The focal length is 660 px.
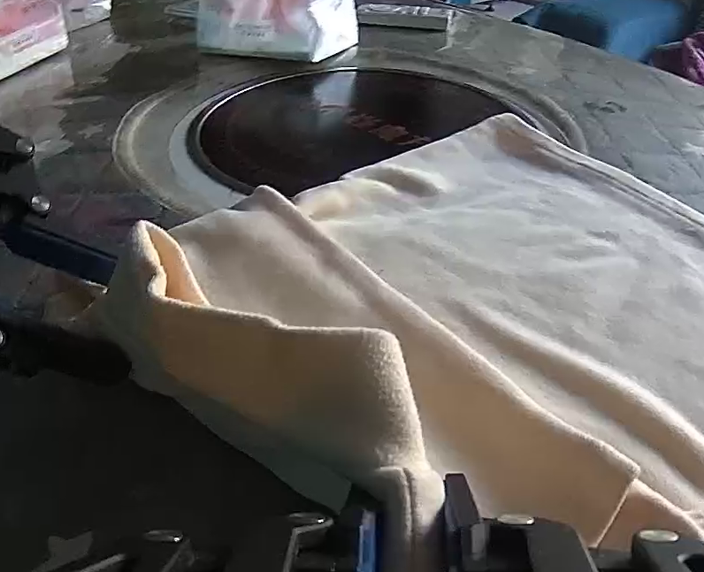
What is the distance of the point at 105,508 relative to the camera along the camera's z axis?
0.198 metres

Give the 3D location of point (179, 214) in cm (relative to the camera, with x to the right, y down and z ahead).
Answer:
(-9.4, -4.0, 34.9)

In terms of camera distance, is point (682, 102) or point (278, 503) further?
point (682, 102)

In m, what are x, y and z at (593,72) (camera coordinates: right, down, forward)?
(0.222, -0.204, 0.565)

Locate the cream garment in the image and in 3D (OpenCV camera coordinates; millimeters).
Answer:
(585, 293), at (106, 2, 285)

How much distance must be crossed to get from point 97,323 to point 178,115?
0.278 meters

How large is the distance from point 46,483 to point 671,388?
23.8 centimetres

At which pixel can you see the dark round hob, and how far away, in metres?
(338, 125), 0.450 metres

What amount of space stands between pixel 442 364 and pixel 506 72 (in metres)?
0.404

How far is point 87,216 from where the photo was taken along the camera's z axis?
1.140ft

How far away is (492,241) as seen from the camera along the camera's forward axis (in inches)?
12.48

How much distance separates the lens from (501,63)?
1.872 feet

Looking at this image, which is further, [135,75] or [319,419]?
[135,75]

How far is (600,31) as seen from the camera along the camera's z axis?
127.2cm

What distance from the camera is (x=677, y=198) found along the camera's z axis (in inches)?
14.79

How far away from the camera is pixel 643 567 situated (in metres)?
0.079

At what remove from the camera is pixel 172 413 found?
23.3cm

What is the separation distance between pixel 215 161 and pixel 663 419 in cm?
30.2

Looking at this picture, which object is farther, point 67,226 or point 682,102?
point 682,102
